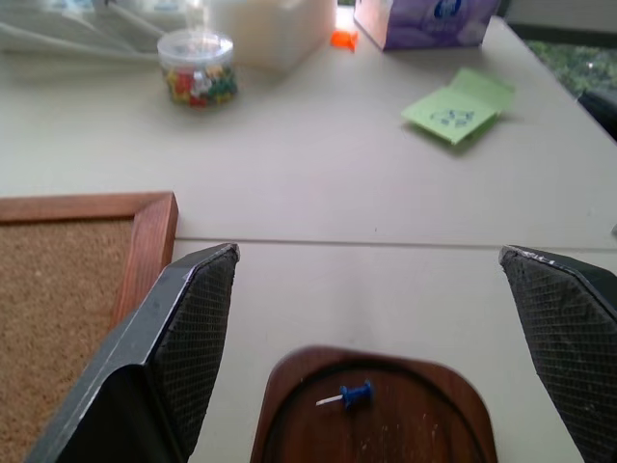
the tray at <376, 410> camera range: 0.150 m
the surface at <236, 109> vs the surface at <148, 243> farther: the surface at <236, 109>
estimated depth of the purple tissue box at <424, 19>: 0.400 m
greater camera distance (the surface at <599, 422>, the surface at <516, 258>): the surface at <516, 258>
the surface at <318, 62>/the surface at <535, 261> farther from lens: the surface at <318, 62>
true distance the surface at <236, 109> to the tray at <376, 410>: 0.244 m
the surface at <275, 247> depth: 0.209 m
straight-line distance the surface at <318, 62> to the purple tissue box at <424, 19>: 0.126 m
